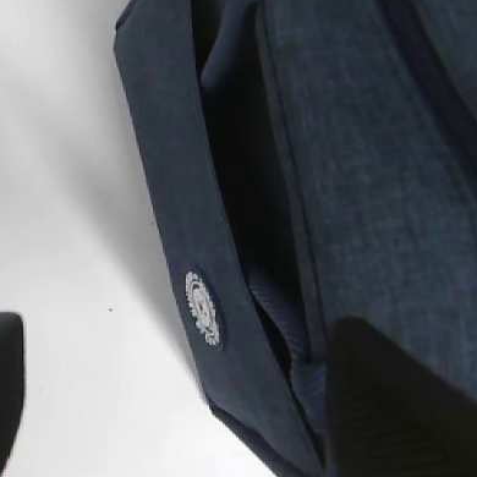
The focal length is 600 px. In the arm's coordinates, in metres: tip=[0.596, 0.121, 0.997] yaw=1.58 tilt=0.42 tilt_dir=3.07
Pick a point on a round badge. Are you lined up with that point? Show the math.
Round badge: at (204, 308)
Going straight down, the gripper lands at: (157, 269)
Offset right in the image ≈ 0.015 m
Offset up in the image ≈ -0.005 m
Image right, in the arm's axes = (cos(yaw), sin(yaw)) = (cos(1.58), sin(1.58)) = (-0.009, 1.000)
Image up, in the arm's axes = (-sin(yaw), cos(yaw)) = (-1.000, -0.009)
Move = offset right × image right + offset up × image up = 0.015 × (-0.009, 1.000) + (-0.005) × (-1.000, -0.009) = (0.005, 0.015) m
Goal = tip + move = (0.596, 0.121) + (0.005, 0.015) = (0.601, 0.136) m
Distance to move = √(0.005² + 0.015²) = 0.016 m
Lined up (within 0.02 m)? 0.016 < 0.02, so yes
